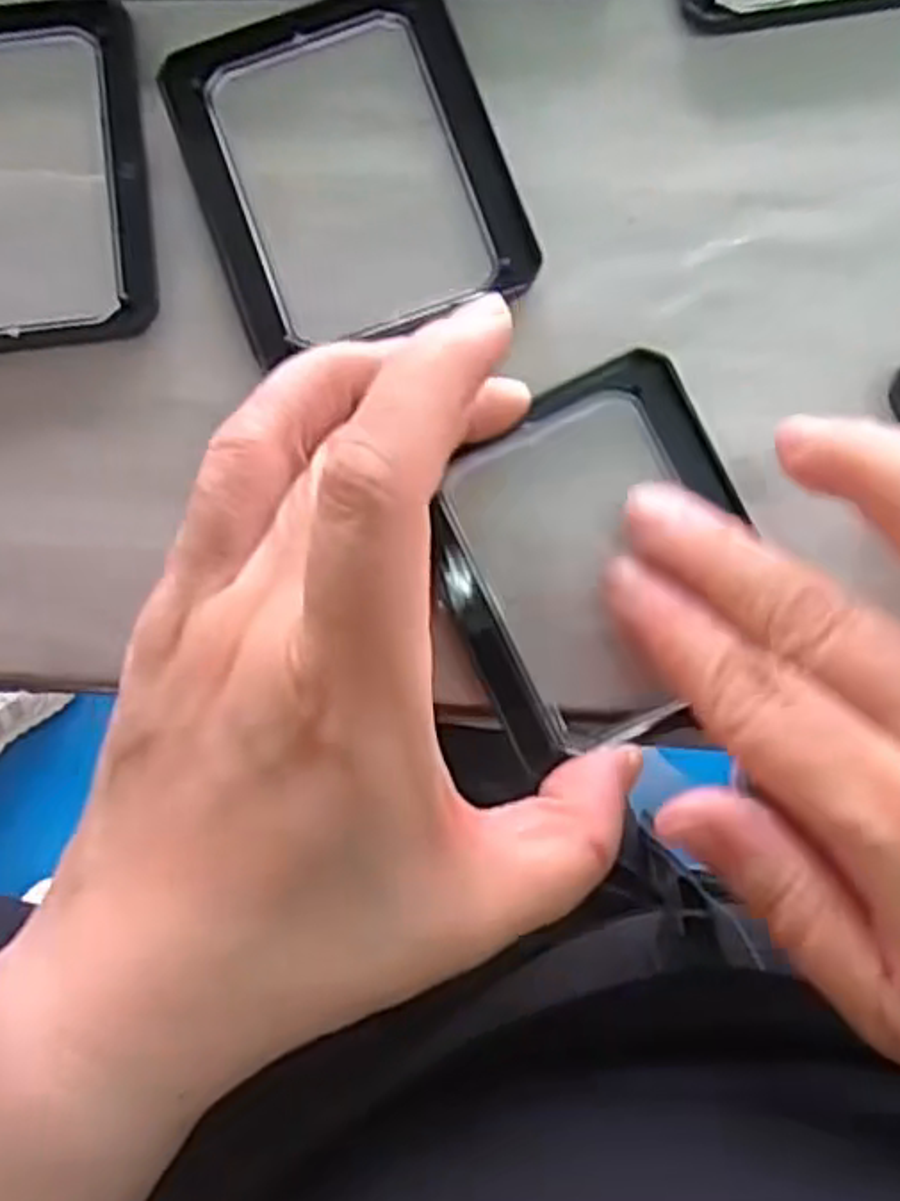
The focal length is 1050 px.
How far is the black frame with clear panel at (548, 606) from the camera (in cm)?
23.7
